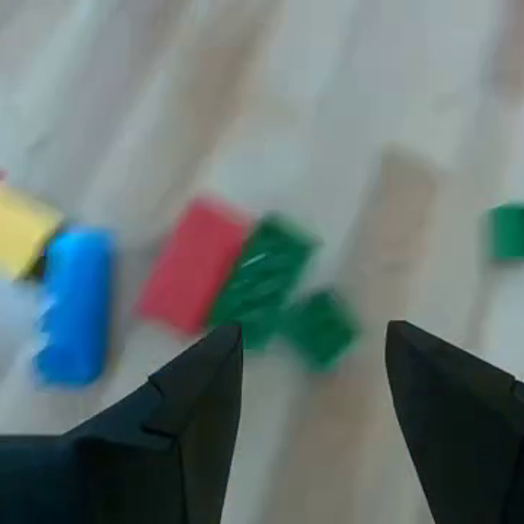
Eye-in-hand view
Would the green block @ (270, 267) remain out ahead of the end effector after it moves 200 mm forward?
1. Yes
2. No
2. No
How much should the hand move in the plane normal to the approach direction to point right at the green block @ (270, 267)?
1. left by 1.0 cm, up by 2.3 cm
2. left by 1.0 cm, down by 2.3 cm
2. left by 1.0 cm, down by 2.3 cm
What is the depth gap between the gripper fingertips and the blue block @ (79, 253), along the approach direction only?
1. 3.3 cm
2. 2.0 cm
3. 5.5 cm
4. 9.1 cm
4. 9.1 cm
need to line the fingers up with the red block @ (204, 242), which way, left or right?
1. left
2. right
1. left
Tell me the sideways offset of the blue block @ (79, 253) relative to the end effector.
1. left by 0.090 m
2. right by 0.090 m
1. left by 0.090 m
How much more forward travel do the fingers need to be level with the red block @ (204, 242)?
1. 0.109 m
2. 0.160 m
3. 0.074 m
1. 0.109 m
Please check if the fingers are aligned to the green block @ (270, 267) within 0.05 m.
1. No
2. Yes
2. Yes
